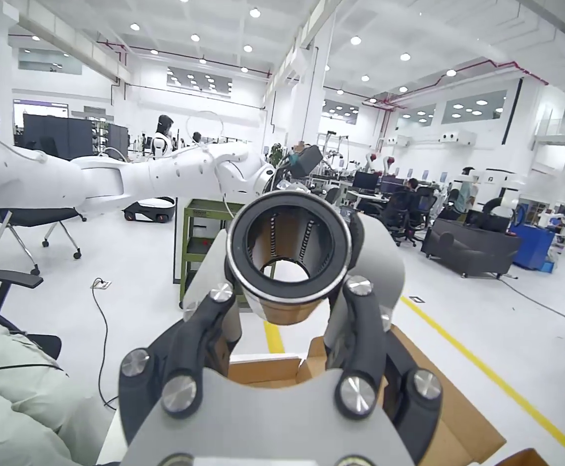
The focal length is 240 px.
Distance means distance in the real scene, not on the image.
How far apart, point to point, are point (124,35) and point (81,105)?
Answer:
approx. 204.5 centimeters
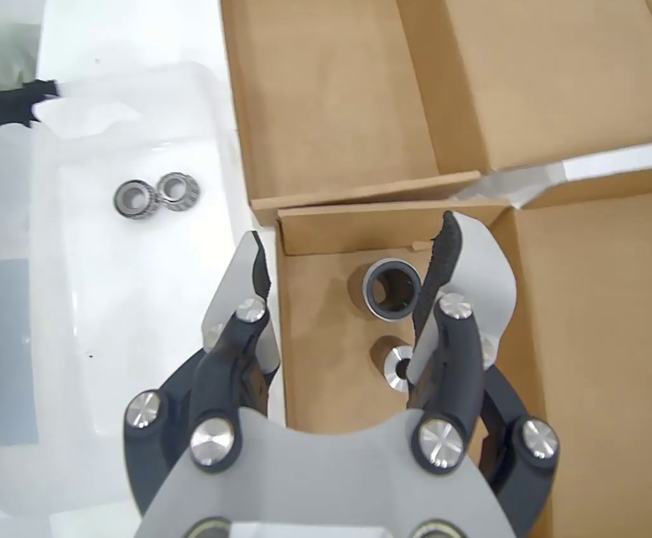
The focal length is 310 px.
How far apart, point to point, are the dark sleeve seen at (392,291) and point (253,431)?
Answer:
approx. 22.6 centimeters
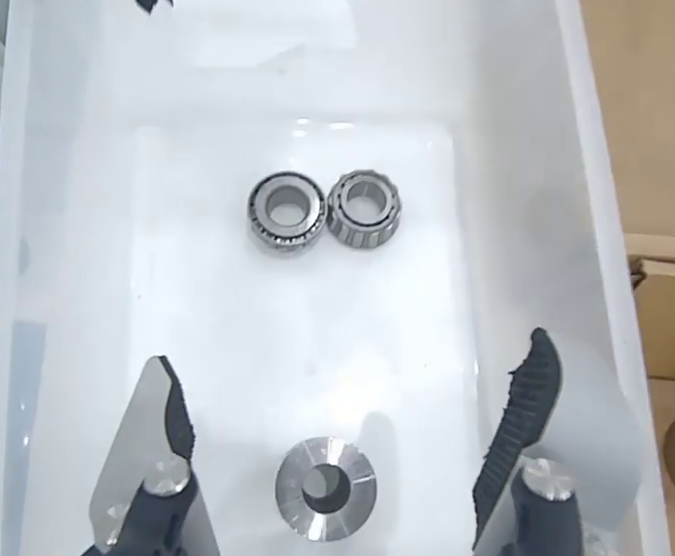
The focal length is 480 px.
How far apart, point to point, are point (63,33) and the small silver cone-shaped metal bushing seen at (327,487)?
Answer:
approx. 19.6 centimeters
